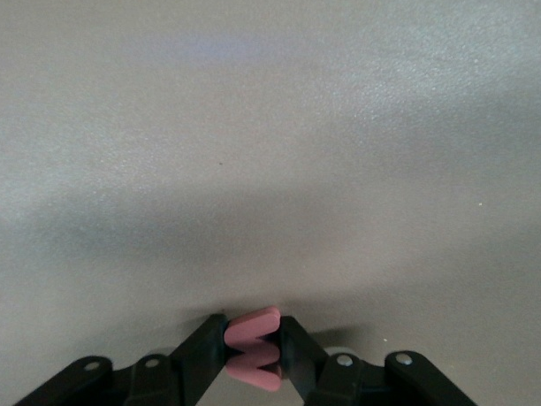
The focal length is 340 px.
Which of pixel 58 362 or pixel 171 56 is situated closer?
pixel 171 56

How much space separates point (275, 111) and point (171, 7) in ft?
0.188

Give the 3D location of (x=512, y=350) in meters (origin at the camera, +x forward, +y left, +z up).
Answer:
(0.143, -0.103, -0.063)

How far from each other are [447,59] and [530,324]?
0.114 m

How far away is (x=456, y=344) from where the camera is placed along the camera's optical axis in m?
0.144

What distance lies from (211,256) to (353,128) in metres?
0.079

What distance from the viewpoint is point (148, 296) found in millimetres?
151

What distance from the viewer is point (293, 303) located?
14.7 centimetres

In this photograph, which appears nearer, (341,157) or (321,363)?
(321,363)

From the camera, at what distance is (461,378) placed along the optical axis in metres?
0.146

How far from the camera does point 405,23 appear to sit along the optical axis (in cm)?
12.8

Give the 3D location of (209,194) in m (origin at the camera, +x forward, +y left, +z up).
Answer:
(0.143, 0.025, 0.004)

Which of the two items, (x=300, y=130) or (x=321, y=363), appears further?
(x=300, y=130)

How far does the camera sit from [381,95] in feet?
0.435

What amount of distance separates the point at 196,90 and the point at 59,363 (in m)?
0.139

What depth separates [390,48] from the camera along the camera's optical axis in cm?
13.0

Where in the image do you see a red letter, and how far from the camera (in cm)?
(253, 347), 14.0 cm

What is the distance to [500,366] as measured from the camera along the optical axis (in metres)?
0.144
